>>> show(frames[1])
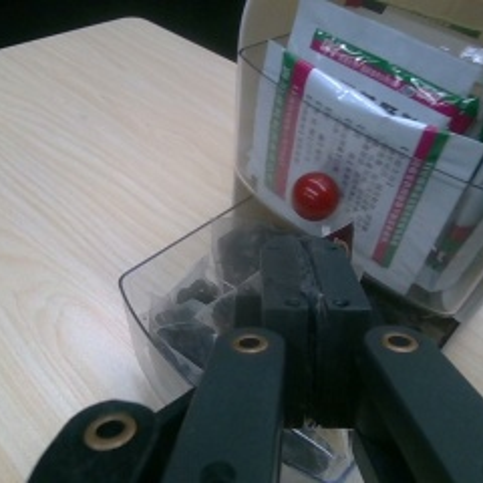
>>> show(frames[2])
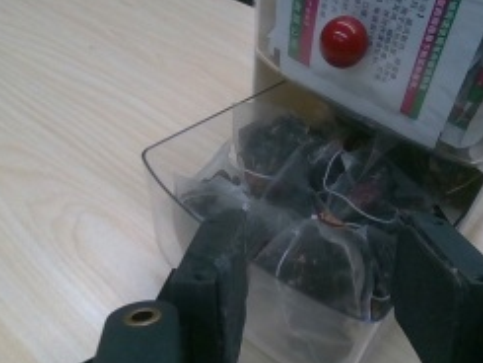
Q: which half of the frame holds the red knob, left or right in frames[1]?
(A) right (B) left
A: A
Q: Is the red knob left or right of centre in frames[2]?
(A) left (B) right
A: B
